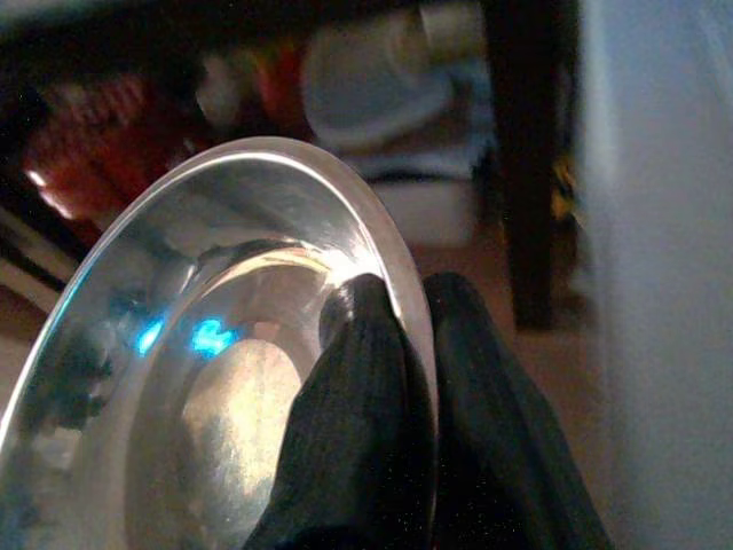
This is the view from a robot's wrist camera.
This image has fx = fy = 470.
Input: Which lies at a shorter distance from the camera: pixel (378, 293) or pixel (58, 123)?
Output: Looks like pixel (378, 293).
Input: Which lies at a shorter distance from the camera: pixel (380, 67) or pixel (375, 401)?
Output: Looks like pixel (375, 401).
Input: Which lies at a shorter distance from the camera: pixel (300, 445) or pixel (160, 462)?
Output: Looks like pixel (300, 445).
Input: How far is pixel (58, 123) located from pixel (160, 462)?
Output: Estimated: 96.3 cm.
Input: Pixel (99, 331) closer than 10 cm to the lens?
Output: no
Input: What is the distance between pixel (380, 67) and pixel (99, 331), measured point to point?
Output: About 87.7 cm.
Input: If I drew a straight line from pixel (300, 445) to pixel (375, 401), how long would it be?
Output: It comes to 1.1 cm.
